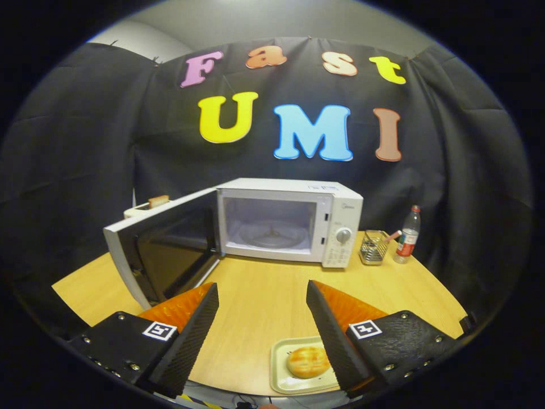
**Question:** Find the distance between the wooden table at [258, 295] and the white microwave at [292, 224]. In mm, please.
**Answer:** about 370 millimetres

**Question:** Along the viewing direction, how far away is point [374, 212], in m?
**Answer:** about 0.756 metres

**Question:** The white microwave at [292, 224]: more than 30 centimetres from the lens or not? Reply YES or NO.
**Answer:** YES

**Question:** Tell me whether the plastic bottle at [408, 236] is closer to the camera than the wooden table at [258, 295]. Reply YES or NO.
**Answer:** NO

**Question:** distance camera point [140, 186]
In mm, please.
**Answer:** about 884 millimetres

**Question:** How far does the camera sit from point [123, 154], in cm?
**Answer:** about 75.0 centimetres

